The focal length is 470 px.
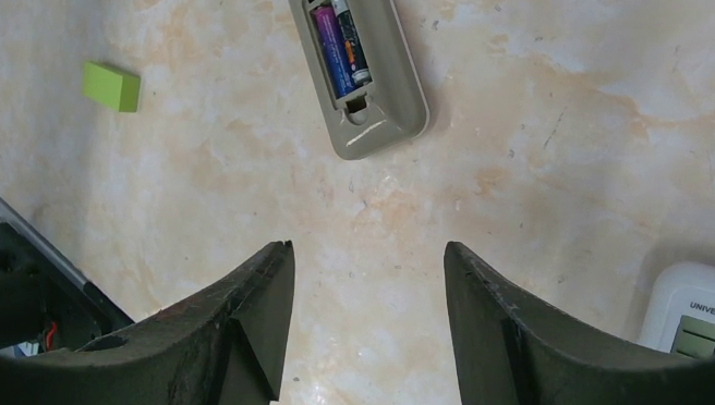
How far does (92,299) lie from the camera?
399 millimetres

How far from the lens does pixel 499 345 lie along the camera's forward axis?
8.3cm

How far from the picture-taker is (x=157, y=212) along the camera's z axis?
33.7cm

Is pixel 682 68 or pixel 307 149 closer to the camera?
pixel 682 68

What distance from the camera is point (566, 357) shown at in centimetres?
6.2

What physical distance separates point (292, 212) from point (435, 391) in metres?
0.119

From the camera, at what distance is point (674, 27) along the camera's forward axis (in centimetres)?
15.8

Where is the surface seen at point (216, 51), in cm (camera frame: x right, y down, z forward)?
(-8.6, -9.2, 28.7)

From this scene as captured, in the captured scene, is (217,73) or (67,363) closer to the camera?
(67,363)

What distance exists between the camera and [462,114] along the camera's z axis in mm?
205

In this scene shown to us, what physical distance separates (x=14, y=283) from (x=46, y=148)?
117 millimetres

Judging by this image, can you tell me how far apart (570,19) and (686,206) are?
82 millimetres

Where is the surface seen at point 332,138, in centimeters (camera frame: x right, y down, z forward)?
(-1.1, -3.0, 22.4)

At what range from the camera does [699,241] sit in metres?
0.161

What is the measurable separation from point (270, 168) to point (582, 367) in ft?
0.772

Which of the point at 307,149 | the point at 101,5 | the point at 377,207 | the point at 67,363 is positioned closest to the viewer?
the point at 67,363

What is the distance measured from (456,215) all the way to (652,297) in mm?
83

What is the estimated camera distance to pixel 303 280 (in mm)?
267

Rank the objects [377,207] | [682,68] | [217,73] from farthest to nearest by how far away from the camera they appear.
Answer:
1. [217,73]
2. [377,207]
3. [682,68]

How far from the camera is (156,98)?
0.324 metres

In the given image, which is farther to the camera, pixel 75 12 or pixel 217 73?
pixel 75 12

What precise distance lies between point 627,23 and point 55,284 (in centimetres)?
45.2

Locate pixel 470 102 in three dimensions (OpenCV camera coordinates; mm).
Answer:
(49, -44, 202)
